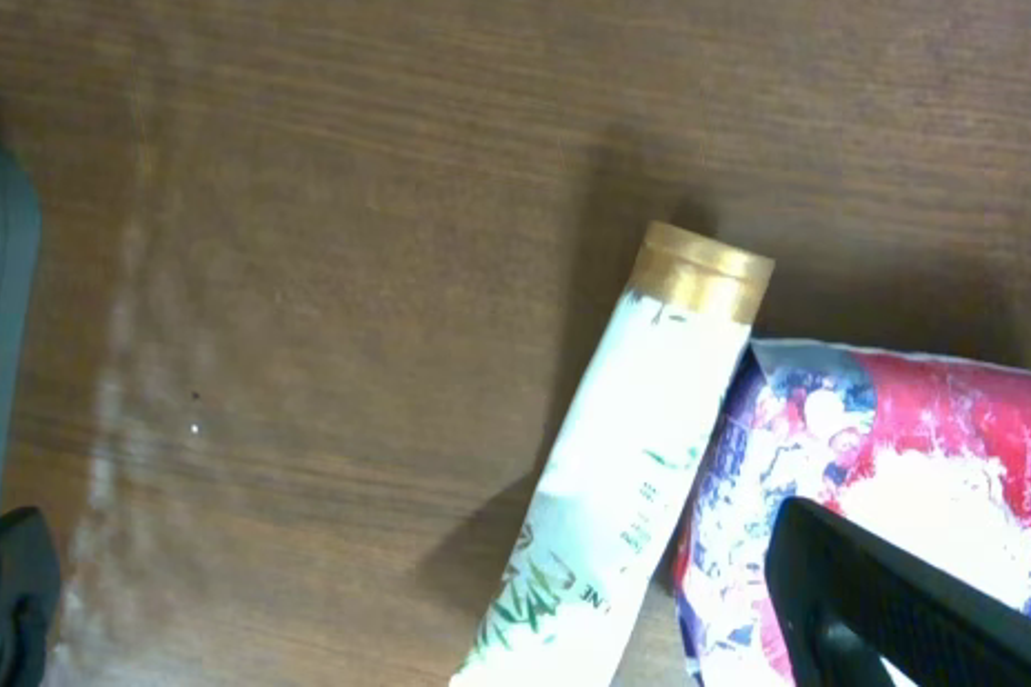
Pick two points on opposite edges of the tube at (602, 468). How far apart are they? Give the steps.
Actual span ≈ 5.6 cm
Opposite edges: (554, 448), (683, 503)
Span in pixels = √((683 - 554)² + (503 - 448)²) = 140 px
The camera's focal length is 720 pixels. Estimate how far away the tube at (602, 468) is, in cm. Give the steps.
Distance from the camera = focal length × actual span / span in pixels = 720 × 5.6 / 140 = 28.8 cm
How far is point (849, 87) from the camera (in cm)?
28.7
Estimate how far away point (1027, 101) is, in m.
0.280
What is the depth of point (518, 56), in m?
0.302
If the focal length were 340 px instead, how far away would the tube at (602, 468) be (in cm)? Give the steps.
Distance from the camera = focal length × actual span / span in pixels = 340 × 5.6 / 140 = 13.6 cm
